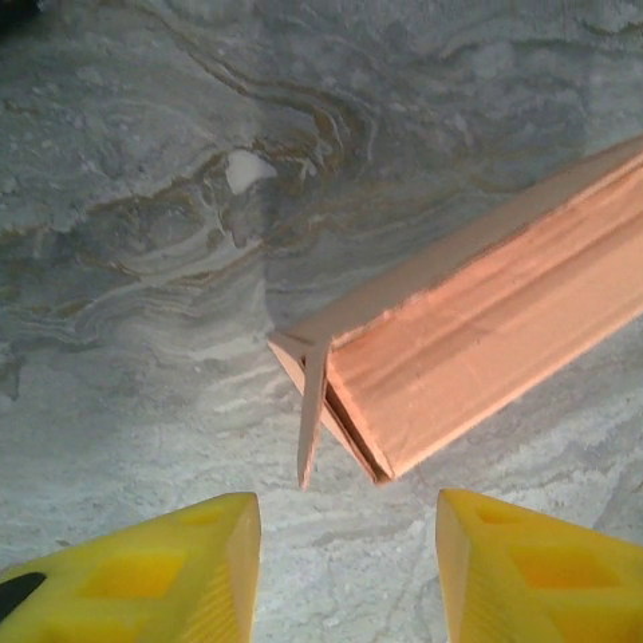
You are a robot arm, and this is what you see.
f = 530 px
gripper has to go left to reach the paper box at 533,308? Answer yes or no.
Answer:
No
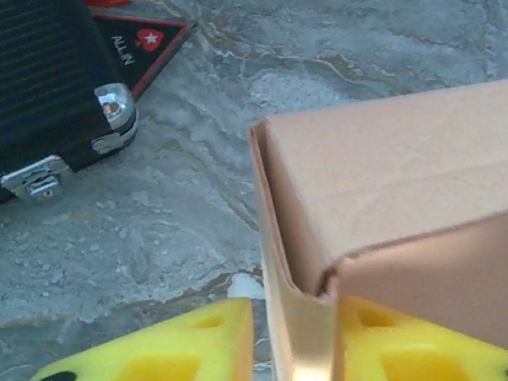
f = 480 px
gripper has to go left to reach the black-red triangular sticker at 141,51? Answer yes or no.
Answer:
Yes
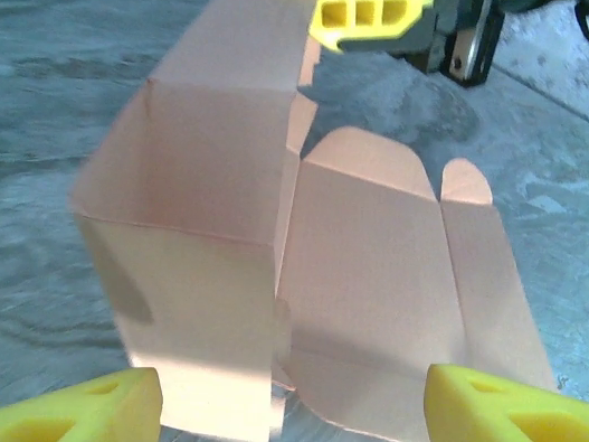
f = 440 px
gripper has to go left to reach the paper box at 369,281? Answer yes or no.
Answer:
No
